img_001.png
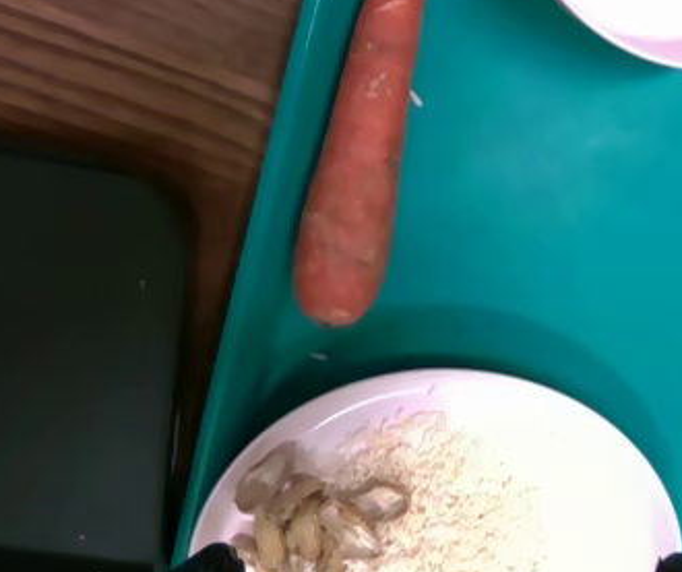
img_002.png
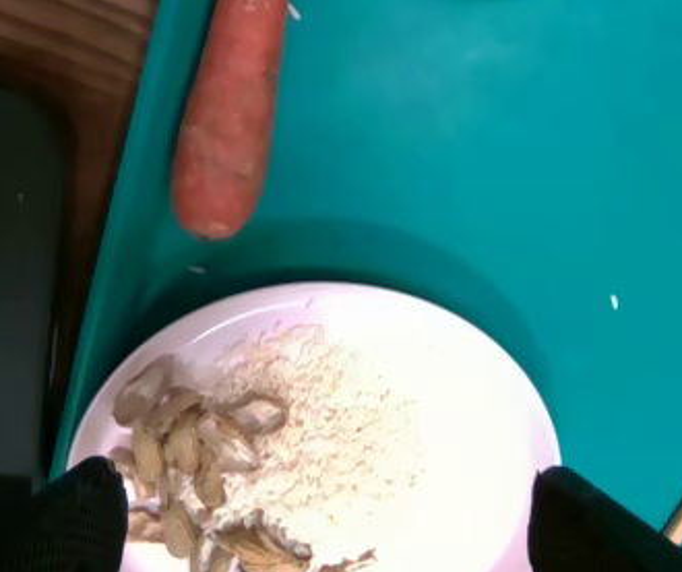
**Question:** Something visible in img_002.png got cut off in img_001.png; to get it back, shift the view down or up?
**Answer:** down

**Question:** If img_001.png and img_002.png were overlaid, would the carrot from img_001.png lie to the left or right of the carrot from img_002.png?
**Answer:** right

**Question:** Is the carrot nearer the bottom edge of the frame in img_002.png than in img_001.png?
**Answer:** no

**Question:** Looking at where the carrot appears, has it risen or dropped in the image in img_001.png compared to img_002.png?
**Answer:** dropped

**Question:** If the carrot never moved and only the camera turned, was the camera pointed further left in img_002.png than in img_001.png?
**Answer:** no

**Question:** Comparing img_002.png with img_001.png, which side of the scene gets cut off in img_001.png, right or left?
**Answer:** right

